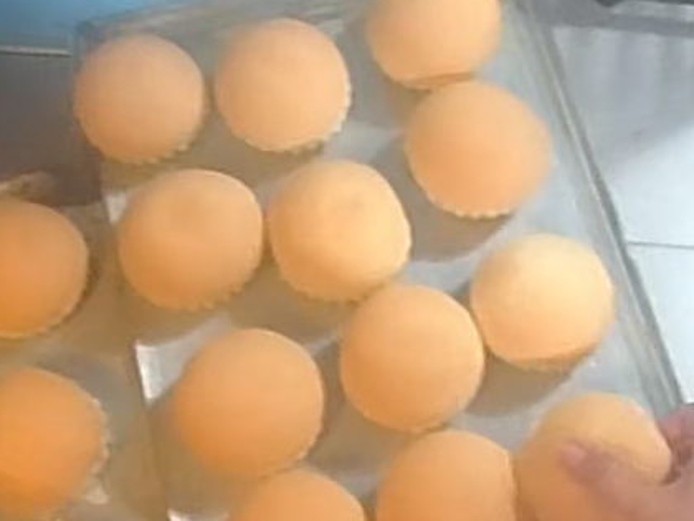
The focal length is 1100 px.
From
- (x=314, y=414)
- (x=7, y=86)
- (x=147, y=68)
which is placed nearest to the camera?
(x=314, y=414)

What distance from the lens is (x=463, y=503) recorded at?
0.632 m

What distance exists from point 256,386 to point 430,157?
0.193 metres

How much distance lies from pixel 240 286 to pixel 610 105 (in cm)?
105.8

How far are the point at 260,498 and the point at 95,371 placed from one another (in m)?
0.159

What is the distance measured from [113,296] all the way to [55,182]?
0.333 ft

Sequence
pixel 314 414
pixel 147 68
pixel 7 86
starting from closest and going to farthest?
pixel 314 414, pixel 147 68, pixel 7 86

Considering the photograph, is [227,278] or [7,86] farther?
[7,86]

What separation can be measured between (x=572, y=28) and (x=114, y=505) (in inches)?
45.66

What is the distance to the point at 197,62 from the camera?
0.788 metres

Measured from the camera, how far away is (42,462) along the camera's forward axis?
689 mm

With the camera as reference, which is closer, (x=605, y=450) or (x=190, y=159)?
(x=605, y=450)

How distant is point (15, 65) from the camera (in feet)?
2.775

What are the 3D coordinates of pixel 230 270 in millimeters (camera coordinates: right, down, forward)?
(-75, 7, 715)

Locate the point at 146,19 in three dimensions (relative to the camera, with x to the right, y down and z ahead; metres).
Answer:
(-0.153, -0.184, 0.851)

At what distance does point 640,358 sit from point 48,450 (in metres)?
0.384

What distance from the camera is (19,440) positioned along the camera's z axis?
27.18 inches

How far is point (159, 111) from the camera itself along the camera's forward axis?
0.765m

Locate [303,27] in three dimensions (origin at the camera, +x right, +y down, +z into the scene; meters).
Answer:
(-0.030, -0.163, 0.773)

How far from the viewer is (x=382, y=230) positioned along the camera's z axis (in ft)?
2.327

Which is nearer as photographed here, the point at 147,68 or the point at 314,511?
the point at 314,511

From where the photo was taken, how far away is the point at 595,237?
752 millimetres

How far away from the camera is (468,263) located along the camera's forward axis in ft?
2.467
